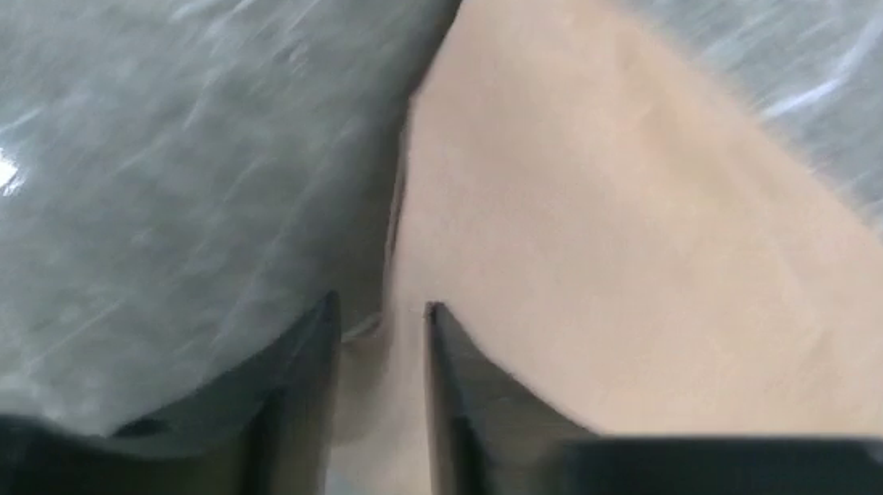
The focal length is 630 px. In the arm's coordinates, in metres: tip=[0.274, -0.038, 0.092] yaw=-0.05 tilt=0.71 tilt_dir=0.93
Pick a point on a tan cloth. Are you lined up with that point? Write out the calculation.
Tan cloth: pixel (610, 225)
Going straight down, the gripper lands at: (285, 219)
Error right in the picture ~ 0.137 m
Error up in the picture ~ -0.014 m
Picture right, in the arm's axes = (cos(yaw), sin(yaw)) = (cos(-0.05), sin(-0.05)) = (0.999, -0.050)
Picture up, in the arm's axes = (-sin(yaw), cos(yaw)) = (0.050, 0.999)
Move = error right * picture right + error up * picture up = 0.137 * (0.999, -0.050) + (-0.014) * (0.050, 0.999) = (0.136, -0.021) m
Target = tip + move = (0.274, -0.038) + (0.136, -0.021) = (0.410, -0.059) m
Length of the move = sqrt(0.136**2 + (-0.021)**2) = 0.138 m
Lined up (within 0.02 m)? 0.138 >= 0.02, so no
